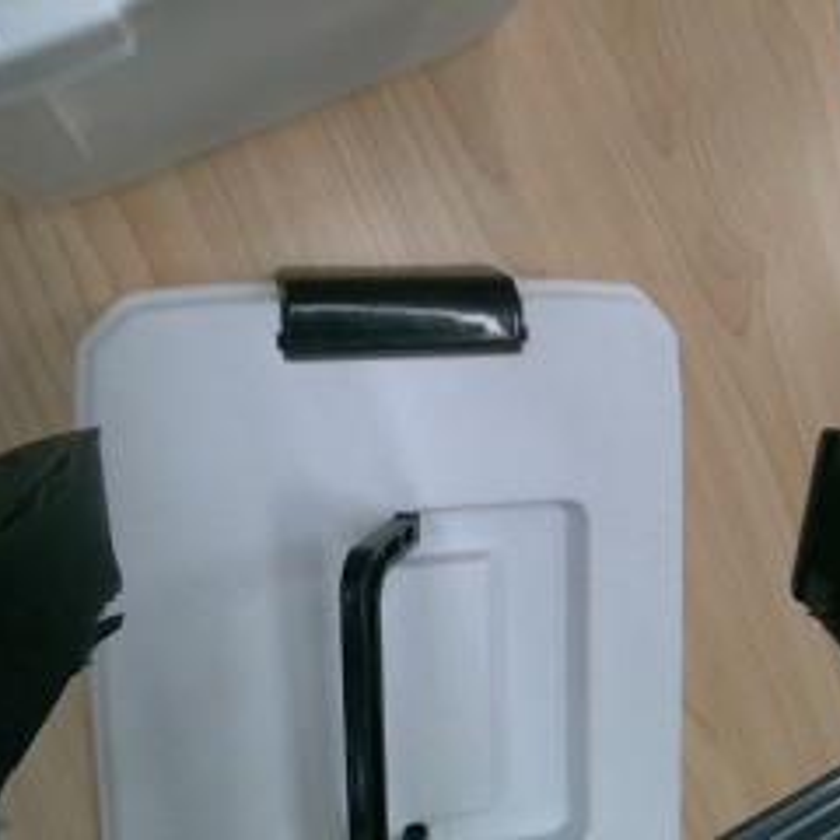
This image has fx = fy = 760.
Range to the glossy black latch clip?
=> 8.3 inches.
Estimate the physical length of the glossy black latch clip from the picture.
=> 2.7 inches.
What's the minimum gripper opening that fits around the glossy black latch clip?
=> 0.9 inches.
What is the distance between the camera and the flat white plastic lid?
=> 8.5 inches.
